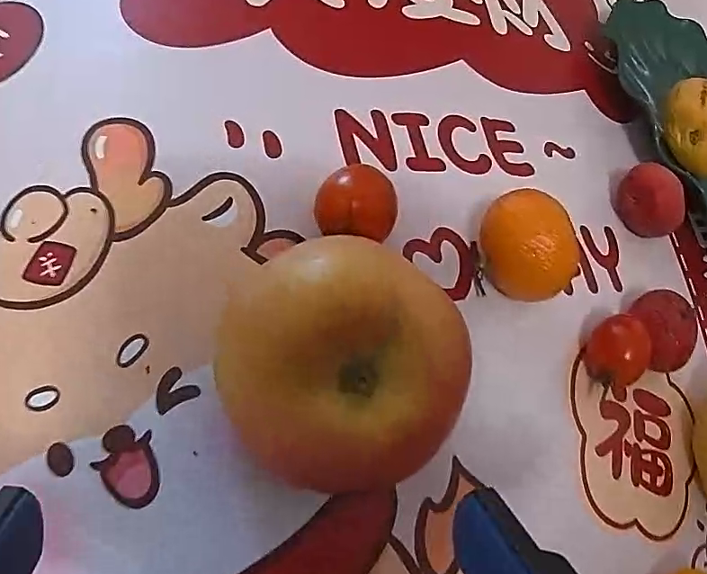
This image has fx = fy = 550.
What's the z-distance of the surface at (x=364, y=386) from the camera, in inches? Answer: Roughly 4.9 inches from the viewpoint.
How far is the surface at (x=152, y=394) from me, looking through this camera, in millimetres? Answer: Its depth is about 154 millimetres.
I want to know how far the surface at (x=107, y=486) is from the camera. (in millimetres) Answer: Depth: 139 millimetres.
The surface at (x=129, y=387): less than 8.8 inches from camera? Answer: yes
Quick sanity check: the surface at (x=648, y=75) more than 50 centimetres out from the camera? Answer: no
